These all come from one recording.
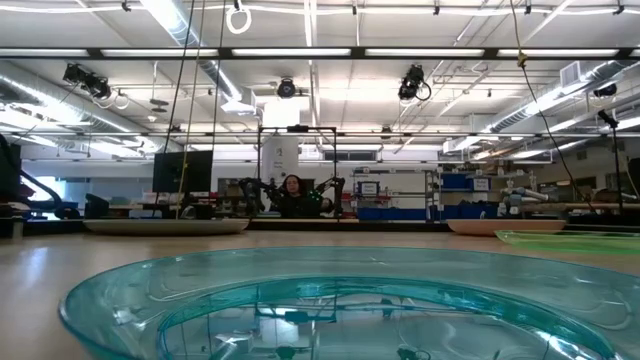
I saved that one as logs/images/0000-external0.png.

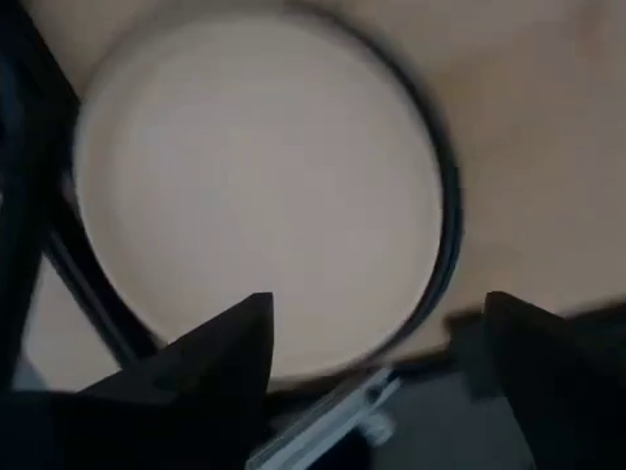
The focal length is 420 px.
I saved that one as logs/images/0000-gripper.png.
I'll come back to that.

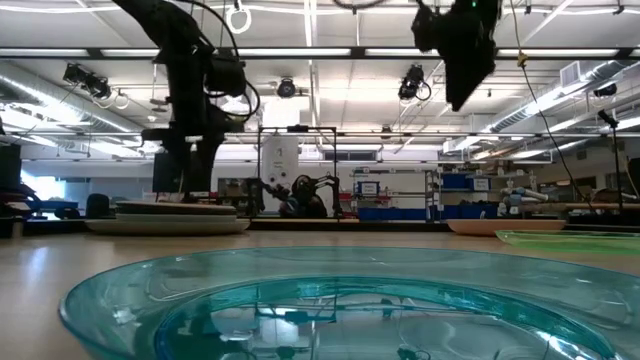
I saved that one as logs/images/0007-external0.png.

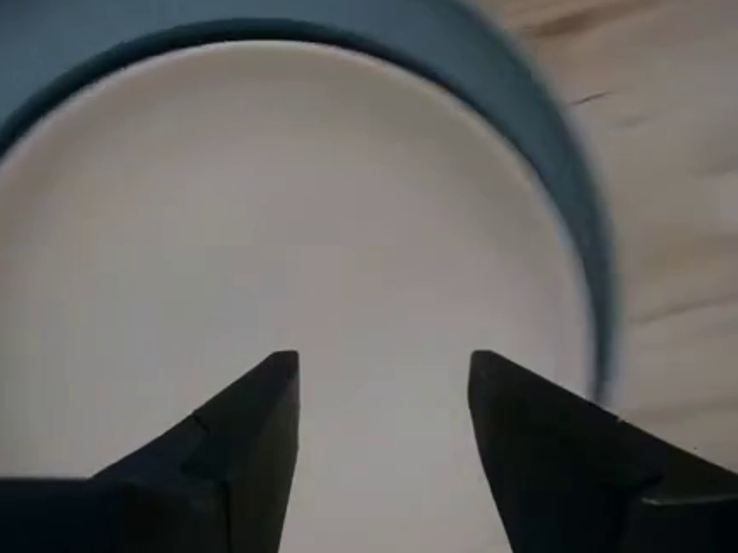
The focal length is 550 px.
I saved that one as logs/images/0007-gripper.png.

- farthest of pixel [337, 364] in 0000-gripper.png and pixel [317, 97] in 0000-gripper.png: Pixel [337, 364] in 0000-gripper.png
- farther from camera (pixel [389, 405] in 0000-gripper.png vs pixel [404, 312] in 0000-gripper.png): Pixel [389, 405] in 0000-gripper.png
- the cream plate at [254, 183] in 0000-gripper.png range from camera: 250 mm
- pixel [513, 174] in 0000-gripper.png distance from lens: 212 mm
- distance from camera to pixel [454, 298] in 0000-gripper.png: 246 mm
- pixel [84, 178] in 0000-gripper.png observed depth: 271 mm
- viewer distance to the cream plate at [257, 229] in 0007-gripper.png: 184 mm
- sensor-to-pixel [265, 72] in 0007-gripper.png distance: 177 mm
